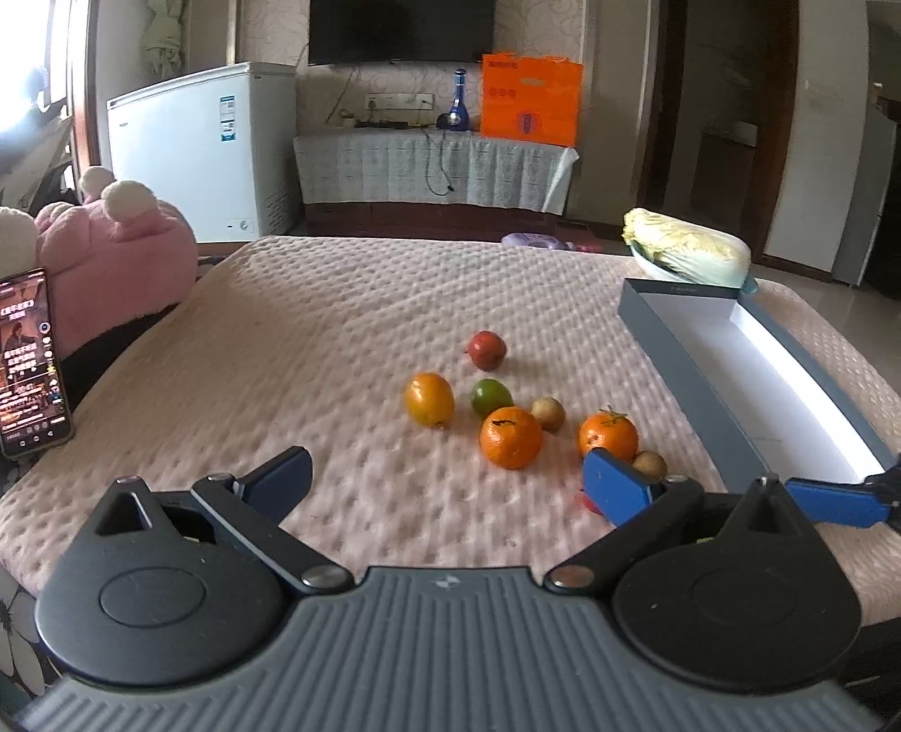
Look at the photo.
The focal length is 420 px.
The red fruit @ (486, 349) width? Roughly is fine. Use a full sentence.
Measured across, the red fruit @ (486, 349) comes to 3 cm.

